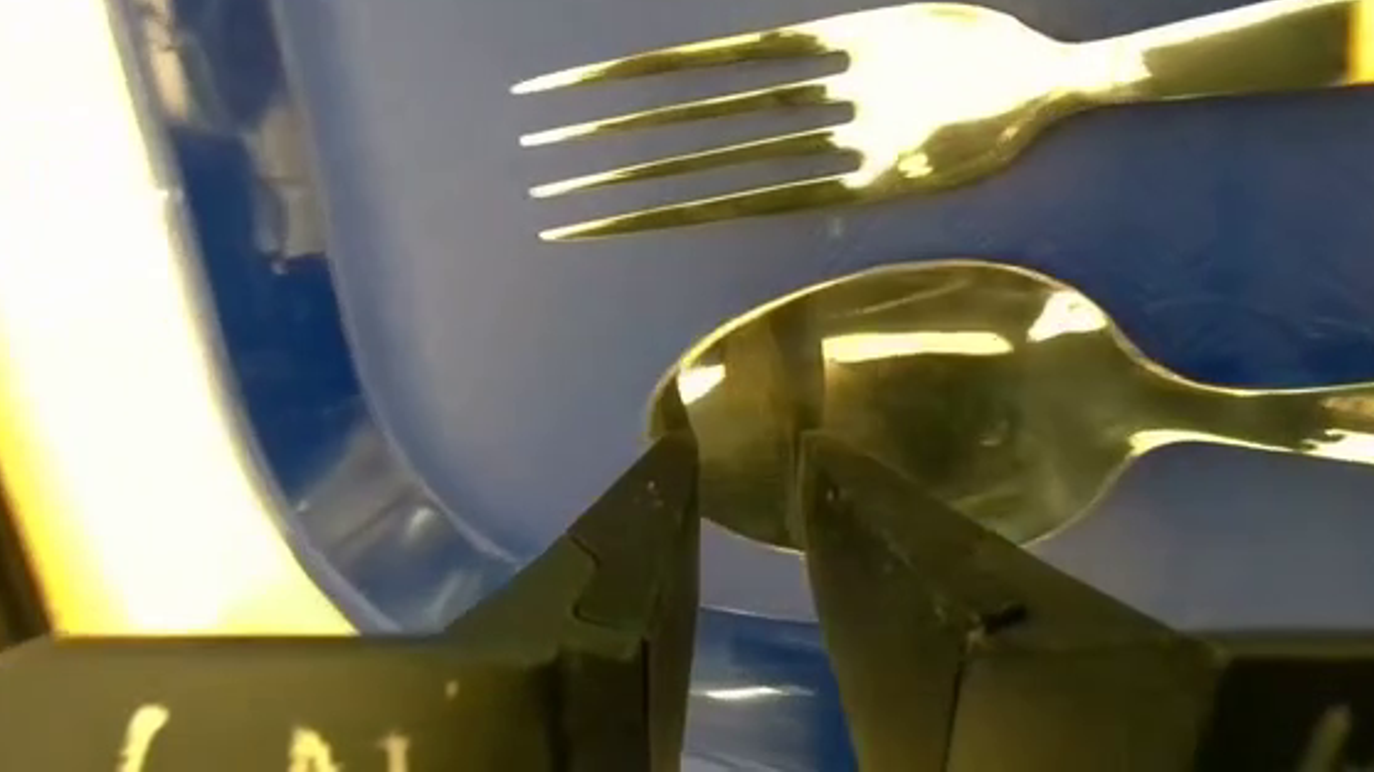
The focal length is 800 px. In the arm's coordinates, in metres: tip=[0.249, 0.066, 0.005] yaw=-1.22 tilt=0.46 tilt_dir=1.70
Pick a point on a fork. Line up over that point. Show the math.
Fork: at (879, 109)
Where the gripper would land: (771, 463)
Error right in the picture ≈ 0.010 m
Error up in the picture ≈ 0.048 m
Picture right, in the arm's axes = (cos(yaw), sin(yaw)) = (cos(-1.22), sin(-1.22)) = (0.344, -0.939)
Picture up, in the arm's axes = (-sin(yaw), cos(yaw)) = (0.939, 0.344)
Move = error right × picture right + error up × picture up = 0.010 × (0.344, -0.939) + 0.048 × (0.939, 0.344) = (0.049, 0.007) m
Target = tip + move = (0.249, 0.066) + (0.049, 0.007) = (0.298, 0.073) m
Length of the move = √(0.049² + 0.007²) = 0.049 m
Lined up to begin with (within 0.02 m)? 0.049 ≥ 0.02, so no
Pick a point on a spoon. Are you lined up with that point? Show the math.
Spoon: at (978, 413)
Where the gripper would land: (771, 463)
Error right in the picture ≈ 0.027 m
Error up in the picture ≈ 0.008 m
Picture right, in the arm's axes = (cos(yaw), sin(yaw)) = (cos(-1.22), sin(-1.22)) = (0.344, -0.939)
Picture up, in the arm's axes = (-sin(yaw), cos(yaw)) = (0.939, 0.344)
Move = error right × picture right + error up × picture up = 0.027 × (0.344, -0.939) + 0.008 × (0.939, 0.344) = (0.017, -0.023) m
Target = tip + move = (0.249, 0.066) + (0.017, -0.023) = (0.266, 0.043) m
Length of the move = √(0.017² + (-0.023)²) = 0.029 m
Lined up (within 0.02 m)? 0.029 ≥ 0.02, so no
